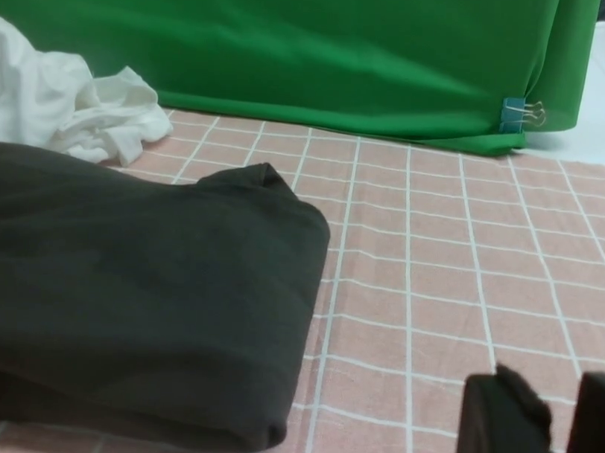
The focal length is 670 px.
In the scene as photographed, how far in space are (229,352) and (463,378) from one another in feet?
0.47

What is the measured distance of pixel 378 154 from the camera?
0.63 meters

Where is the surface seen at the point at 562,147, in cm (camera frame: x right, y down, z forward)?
(26.6, -8.1, 70.2)

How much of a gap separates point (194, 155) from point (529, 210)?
0.29 meters

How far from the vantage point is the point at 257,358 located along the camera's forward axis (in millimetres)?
285

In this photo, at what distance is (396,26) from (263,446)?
0.48 metres

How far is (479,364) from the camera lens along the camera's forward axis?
0.37 metres

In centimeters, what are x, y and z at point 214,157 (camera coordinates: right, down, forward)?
(-7.8, -6.1, 59.9)

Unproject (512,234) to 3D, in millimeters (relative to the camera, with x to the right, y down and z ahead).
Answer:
(159, 6, 516)

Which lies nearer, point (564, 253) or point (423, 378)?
point (423, 378)

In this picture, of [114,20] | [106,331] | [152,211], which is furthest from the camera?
[114,20]

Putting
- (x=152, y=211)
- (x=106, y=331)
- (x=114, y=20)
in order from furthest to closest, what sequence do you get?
1. (x=114, y=20)
2. (x=152, y=211)
3. (x=106, y=331)

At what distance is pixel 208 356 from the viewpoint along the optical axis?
277 mm

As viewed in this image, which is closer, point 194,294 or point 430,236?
point 194,294

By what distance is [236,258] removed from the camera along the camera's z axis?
0.36 m

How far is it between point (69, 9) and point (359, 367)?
492 mm

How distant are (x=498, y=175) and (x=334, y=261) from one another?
0.736 ft

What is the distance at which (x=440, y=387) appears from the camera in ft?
1.16

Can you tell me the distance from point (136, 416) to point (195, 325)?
0.149 feet

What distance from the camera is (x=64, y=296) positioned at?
0.31 meters

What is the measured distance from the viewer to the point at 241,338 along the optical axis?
0.30 m

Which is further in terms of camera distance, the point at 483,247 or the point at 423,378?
the point at 483,247

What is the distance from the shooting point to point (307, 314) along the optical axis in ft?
1.14
